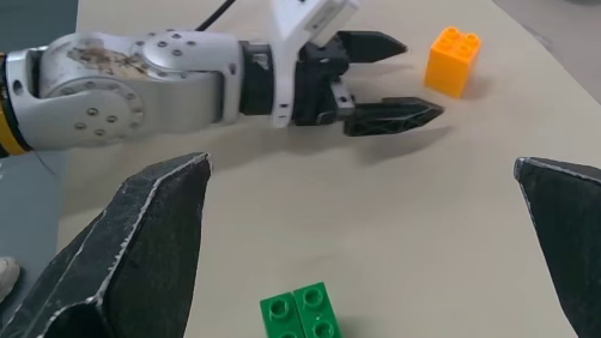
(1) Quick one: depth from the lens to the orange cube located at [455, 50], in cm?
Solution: Approximately 35.3 cm.
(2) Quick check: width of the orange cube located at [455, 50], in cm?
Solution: Approximately 3.3 cm.
